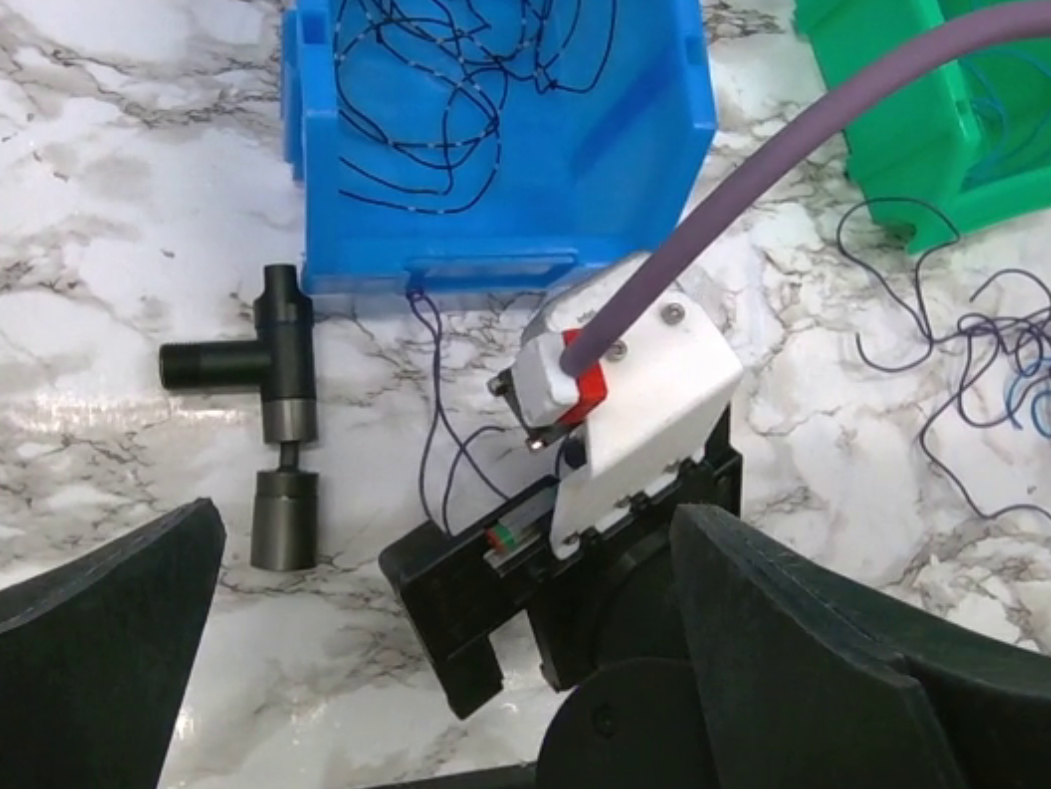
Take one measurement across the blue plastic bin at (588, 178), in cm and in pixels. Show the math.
Physical size ~ 15.8 cm
Edge pixels: (283, 115), (713, 115)
Apparent size = 713 - 283 = 430 px
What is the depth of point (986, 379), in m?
0.453
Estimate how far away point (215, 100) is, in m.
0.353
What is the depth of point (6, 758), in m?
0.080
